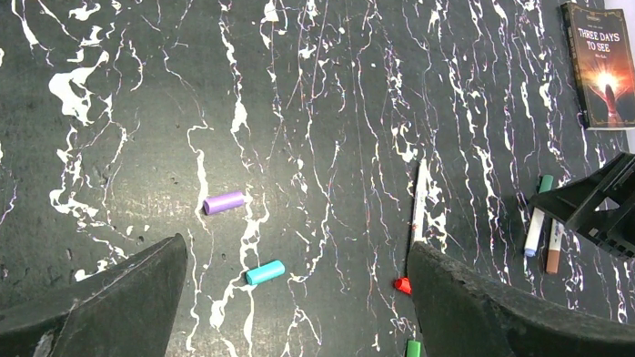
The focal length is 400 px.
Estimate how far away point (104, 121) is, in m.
0.283
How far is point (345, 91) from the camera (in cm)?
39.3
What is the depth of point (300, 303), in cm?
33.9
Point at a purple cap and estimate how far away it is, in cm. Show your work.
Pixel: (219, 203)
Edge pixels: (203, 207), (244, 198)
Apparent size = sqrt((244 - 203)^2 + (207 - 198)^2) = 42 px
Real size ≈ 3.4 cm
Distance from the camera = focal length * real size / apparent size = 400 * 3.4 / 42 = 32.4 cm
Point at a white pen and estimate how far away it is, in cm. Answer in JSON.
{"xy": [420, 192], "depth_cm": 41.8}
